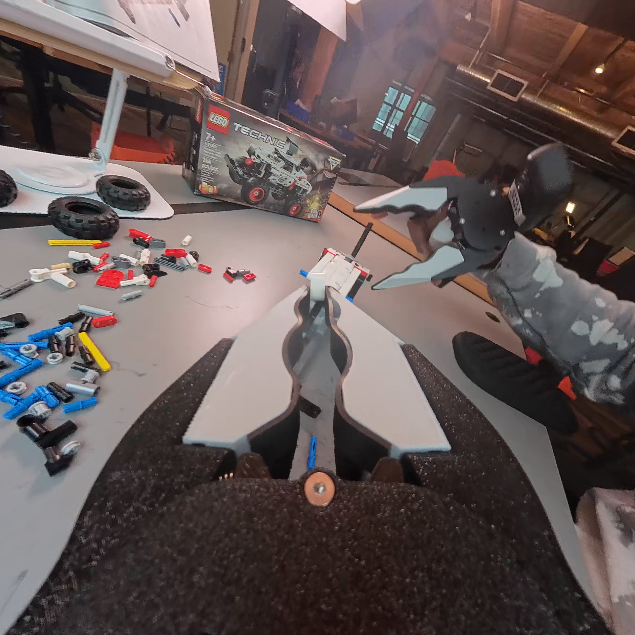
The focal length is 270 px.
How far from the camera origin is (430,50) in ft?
14.65

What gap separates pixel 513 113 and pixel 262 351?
6.89m

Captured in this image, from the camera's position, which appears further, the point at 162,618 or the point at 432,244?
the point at 432,244

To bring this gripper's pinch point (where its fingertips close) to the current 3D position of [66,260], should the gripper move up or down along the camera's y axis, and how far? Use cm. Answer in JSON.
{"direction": "up", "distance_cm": 3.8}

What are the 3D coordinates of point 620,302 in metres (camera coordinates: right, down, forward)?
(0.390, -0.019, 0.343)

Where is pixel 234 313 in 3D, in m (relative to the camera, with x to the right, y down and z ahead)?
(-0.088, -0.004, 0.283)

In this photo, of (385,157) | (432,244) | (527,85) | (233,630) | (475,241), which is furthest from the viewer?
(527,85)

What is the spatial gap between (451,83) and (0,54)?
5939 millimetres

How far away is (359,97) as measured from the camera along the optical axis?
13.827 feet

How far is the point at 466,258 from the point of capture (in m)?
0.29

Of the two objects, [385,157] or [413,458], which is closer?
[413,458]

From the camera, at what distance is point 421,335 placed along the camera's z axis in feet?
1.33

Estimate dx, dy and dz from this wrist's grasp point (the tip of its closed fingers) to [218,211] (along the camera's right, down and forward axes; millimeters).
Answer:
(-167, -165, 297)

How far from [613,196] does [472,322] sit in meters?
6.78

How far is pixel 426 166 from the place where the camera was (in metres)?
4.94

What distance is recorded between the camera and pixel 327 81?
3.56 m

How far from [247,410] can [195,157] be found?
493mm

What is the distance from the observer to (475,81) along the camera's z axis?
471.8 cm

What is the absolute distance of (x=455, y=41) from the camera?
14.686 feet

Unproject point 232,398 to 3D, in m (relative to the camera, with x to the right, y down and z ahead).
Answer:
(-0.024, 0.023, 0.075)

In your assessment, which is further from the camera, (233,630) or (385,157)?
(385,157)

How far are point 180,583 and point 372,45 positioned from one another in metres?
5.48

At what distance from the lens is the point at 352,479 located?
7.85 inches

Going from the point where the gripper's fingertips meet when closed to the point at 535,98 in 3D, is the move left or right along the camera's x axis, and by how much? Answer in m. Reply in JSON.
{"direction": "right", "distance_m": 3.772}

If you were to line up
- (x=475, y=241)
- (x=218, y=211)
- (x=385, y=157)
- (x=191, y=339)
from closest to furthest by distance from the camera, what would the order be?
(x=191, y=339)
(x=475, y=241)
(x=218, y=211)
(x=385, y=157)

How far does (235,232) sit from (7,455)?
347 millimetres

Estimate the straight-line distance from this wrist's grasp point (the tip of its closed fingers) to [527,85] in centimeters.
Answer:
695.3
